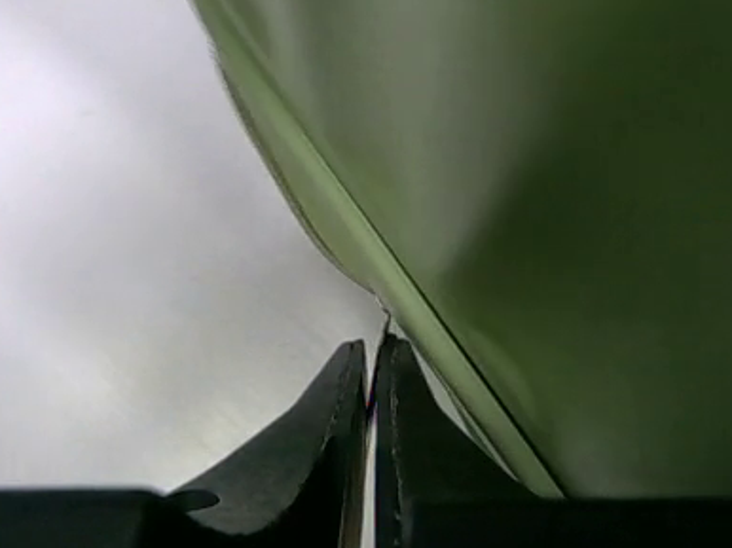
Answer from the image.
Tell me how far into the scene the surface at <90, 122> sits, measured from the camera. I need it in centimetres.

around 28.4 centimetres

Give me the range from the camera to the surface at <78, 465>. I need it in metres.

around 0.262 metres

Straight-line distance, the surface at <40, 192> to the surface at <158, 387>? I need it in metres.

around 0.086 metres

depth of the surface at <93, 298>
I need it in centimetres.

around 27.2 centimetres

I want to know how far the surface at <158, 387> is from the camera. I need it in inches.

around 10.3 inches

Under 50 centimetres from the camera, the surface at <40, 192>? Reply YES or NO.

YES

